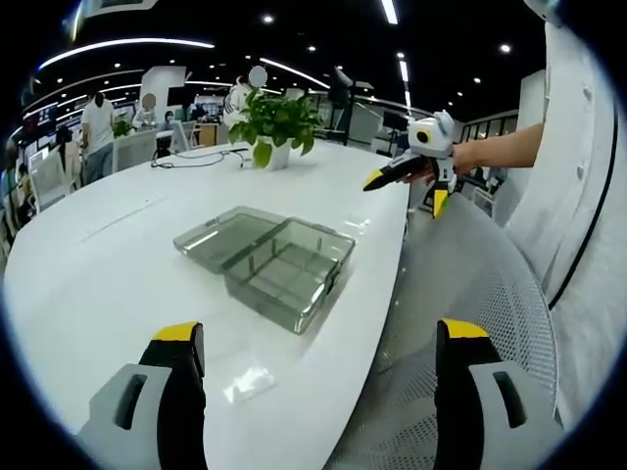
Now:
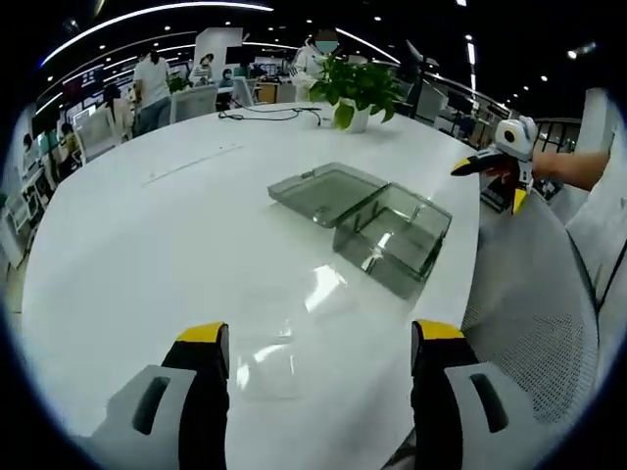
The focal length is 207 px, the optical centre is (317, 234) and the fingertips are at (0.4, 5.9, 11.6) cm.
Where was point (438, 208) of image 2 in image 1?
[339, 235]
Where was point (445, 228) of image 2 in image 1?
[344, 255]
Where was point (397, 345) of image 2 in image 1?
[292, 382]
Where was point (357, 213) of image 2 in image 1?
[249, 256]
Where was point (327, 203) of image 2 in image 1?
[224, 249]
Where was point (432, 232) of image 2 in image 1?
[334, 261]
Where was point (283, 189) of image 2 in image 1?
[187, 240]
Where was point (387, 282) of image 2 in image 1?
[281, 320]
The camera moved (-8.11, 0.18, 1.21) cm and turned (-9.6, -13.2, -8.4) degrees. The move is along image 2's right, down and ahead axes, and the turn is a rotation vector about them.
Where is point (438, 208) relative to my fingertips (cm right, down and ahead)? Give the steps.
Same point in image 1: (339, 235)
Lens distortion: too large to triangulate
Estimated depth ≈ 28.2 cm
Right of the camera ≈ 18.9 cm
Down from the camera ≈ -4.1 cm
From the fingertips = (right, down, depth) − fingertips = (18.9, -4.1, 28.2) − (0.4, 5.9, 11.6) = (18.5, -10.0, 16.6) cm
Between the fingers? no
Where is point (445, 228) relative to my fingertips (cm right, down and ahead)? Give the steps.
Same point in image 1: (344, 255)
Lens distortion: too large to triangulate
Estimated depth ≈ 24.4 cm
Right of the camera ≈ 17.4 cm
Down from the camera ≈ -0.7 cm
From the fingertips = (right, down, depth) − fingertips = (17.4, -0.7, 24.4) − (0.4, 5.9, 11.6) = (17.0, -6.6, 12.8) cm
Between the fingers? no
